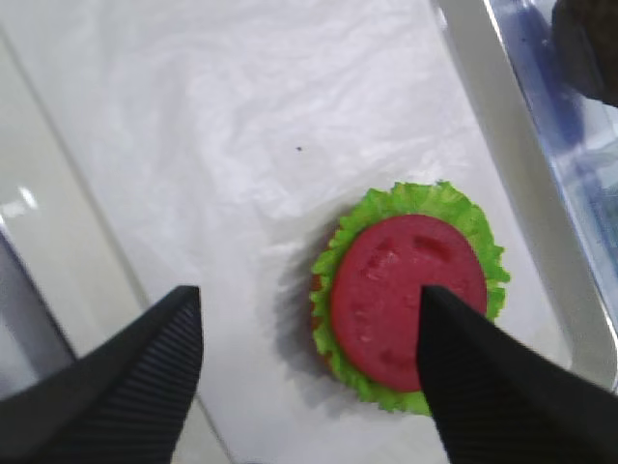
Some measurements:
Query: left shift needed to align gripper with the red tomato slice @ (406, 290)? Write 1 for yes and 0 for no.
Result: 0
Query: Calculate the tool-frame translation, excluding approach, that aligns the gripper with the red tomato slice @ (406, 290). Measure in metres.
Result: Right: 0.046m, then down: 0.049m.
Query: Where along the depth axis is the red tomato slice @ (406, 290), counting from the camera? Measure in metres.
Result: 0.228m.
